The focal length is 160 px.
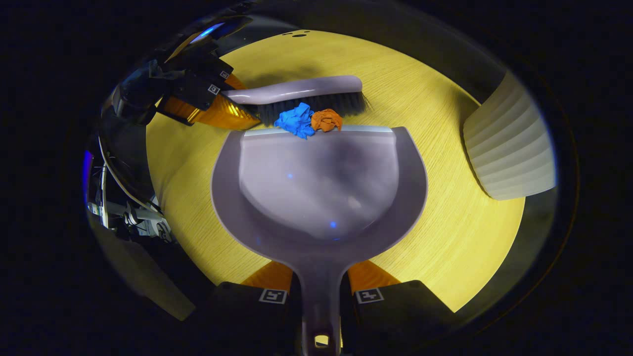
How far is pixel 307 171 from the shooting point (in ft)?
0.549

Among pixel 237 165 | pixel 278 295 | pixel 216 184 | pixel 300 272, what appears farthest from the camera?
pixel 237 165

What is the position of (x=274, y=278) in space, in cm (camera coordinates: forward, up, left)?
(8.7, -7.5, 2.9)

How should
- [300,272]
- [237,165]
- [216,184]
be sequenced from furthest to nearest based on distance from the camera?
[237,165] > [216,184] > [300,272]

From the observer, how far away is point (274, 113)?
164mm

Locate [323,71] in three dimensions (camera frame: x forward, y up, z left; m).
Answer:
(0.214, 0.221, -0.011)

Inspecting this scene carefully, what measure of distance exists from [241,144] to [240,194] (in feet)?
0.227

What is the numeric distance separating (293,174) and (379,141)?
0.352ft

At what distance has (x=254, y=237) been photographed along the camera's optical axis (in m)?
0.125

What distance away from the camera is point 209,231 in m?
0.162

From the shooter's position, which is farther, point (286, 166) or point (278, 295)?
point (286, 166)

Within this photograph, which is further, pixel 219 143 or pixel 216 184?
pixel 219 143

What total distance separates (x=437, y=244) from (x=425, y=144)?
151 mm

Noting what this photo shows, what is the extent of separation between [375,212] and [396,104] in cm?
18.3

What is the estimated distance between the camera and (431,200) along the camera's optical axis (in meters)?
0.157

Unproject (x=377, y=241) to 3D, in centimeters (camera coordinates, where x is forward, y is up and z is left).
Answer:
(12.0, -5.8, -5.1)

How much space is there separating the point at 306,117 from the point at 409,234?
188 mm

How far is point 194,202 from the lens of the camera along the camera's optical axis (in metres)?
0.172

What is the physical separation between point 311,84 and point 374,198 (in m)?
0.154

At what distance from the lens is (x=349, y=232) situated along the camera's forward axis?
0.493 feet

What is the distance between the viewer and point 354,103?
0.169 m

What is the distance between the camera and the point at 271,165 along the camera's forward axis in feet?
0.556
